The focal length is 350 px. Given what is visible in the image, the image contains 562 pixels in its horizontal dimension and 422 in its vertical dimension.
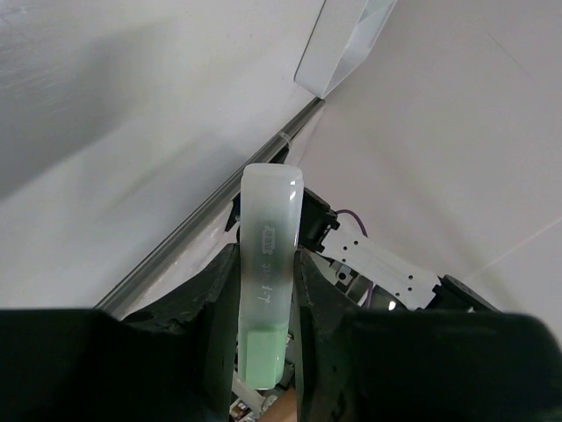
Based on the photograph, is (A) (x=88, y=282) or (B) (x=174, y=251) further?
(B) (x=174, y=251)

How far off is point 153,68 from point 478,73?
24.75 inches

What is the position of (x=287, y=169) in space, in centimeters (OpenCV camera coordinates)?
(0.2, -1.7, 12.9)

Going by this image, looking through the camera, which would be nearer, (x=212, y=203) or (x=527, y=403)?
(x=527, y=403)

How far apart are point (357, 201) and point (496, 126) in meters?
0.349

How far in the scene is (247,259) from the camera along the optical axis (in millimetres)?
138

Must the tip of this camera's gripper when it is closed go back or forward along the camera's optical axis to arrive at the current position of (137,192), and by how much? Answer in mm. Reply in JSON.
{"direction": "forward", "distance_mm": 98}

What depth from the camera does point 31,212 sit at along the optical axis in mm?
164

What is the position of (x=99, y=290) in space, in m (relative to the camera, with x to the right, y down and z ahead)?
(-0.150, 0.063, 0.283)

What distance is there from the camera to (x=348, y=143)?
80.9cm

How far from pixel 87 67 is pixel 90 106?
2.0cm

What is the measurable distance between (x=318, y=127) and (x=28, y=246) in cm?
71.6

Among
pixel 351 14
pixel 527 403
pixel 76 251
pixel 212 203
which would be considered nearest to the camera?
pixel 527 403

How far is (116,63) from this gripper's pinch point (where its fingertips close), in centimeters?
11.2

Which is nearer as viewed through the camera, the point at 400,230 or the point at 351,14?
the point at 351,14

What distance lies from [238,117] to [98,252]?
183 millimetres

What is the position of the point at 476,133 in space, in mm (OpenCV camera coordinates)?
(384, -159, 673)

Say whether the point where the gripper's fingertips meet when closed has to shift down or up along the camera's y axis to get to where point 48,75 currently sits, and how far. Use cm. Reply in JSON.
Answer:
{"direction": "up", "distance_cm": 7.0}

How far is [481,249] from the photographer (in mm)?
810

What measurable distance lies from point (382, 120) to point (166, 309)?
2.430 feet

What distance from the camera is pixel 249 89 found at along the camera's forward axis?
333 mm

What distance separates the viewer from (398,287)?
20.84 inches

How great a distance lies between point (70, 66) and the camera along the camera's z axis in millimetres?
138

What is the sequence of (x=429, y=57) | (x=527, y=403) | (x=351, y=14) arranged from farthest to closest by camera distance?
1. (x=429, y=57)
2. (x=351, y=14)
3. (x=527, y=403)

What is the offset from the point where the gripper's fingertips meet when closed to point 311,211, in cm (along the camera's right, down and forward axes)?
(5.5, -2.1, 40.6)

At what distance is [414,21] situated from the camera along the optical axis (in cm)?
61.3

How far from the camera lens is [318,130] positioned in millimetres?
824
